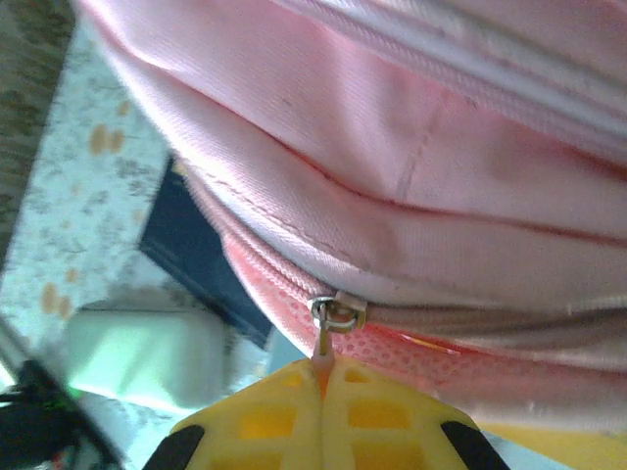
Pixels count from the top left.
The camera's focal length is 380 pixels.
In this image, the depth of the slider located at column 340, row 311 is roughly 0.12 meters.
Seen from the camera, of point column 74, row 179 and point column 251, row 217 the further one is point column 74, row 179.
Seen from the camera, point column 48, row 341 lies at a depth of 0.45 meters.
The extra depth of point column 143, row 172 over point column 314, row 163 is 0.26 meters.
Point column 438, row 272 is at a depth of 0.12 meters.
